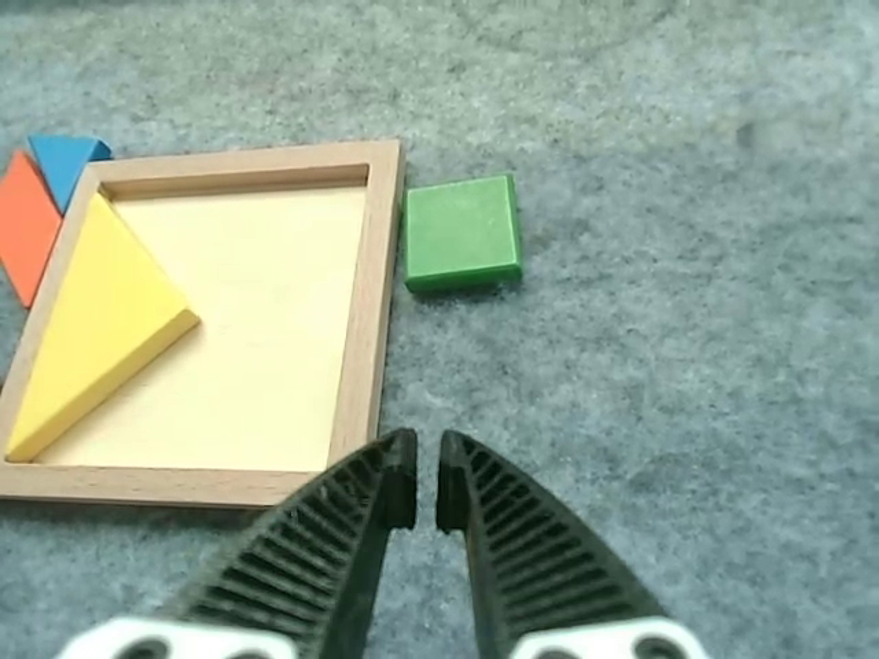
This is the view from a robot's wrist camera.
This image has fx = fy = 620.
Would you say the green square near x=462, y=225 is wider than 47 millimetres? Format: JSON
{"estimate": false}

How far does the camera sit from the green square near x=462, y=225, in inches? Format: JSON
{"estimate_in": 7.4}

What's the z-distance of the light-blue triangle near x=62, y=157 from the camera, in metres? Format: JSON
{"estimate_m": 0.231}

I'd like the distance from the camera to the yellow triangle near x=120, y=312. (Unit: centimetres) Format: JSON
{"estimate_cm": 19.4}

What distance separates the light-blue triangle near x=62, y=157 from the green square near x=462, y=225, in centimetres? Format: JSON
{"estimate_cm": 15.8}

